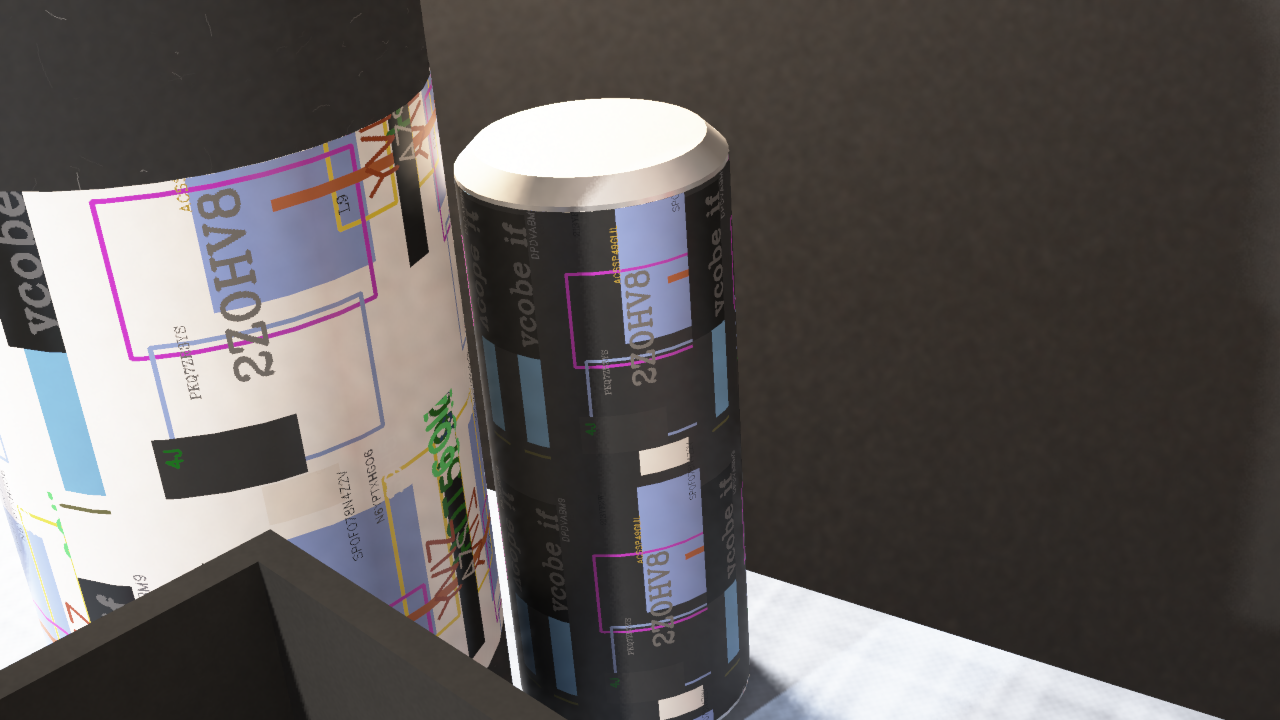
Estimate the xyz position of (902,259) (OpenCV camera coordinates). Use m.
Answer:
(0.093, -0.036, 0.522)

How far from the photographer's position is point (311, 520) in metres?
0.244

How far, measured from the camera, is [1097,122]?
0.462 m

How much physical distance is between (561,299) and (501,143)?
3.5 cm

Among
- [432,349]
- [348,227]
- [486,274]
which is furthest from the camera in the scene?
[486,274]

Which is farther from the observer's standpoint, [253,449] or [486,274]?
[486,274]

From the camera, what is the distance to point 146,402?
227 millimetres

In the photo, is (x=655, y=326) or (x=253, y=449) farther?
(x=655, y=326)

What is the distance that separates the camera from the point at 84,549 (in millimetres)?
244

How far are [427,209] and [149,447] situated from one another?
0.194ft

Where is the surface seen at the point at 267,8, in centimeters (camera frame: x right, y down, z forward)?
(-5.3, -5.0, 21.0)

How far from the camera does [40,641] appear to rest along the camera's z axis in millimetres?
374

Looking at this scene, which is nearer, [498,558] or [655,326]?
[655,326]

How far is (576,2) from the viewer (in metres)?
0.551

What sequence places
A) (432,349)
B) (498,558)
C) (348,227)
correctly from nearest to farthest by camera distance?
1. (348,227)
2. (432,349)
3. (498,558)

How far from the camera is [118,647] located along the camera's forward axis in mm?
176

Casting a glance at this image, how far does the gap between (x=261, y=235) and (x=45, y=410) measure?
0.152ft

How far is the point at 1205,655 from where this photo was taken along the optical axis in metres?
0.523

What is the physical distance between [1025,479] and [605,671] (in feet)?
0.879

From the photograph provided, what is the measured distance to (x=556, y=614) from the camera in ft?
1.008

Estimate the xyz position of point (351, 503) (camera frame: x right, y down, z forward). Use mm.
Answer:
(-48, 24, 247)

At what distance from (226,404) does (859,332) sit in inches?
13.69

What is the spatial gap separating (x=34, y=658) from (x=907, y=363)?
1.329 ft
